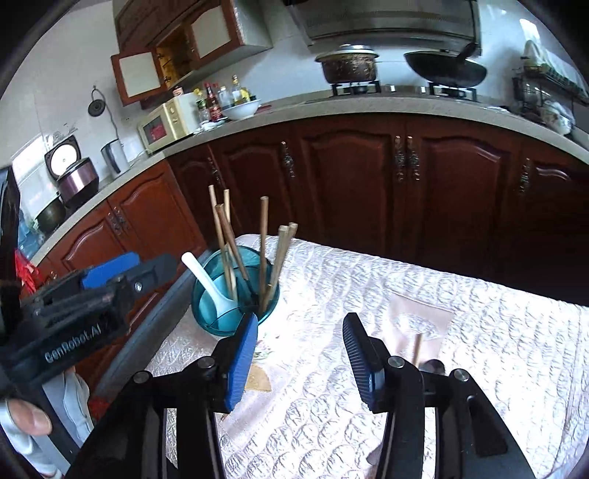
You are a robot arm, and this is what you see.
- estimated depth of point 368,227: 0.839 meters
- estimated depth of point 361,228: 0.859 meters
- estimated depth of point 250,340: 0.111 meters
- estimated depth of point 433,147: 0.522 meters
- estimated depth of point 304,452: 0.208 meters
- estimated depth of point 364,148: 0.636 meters
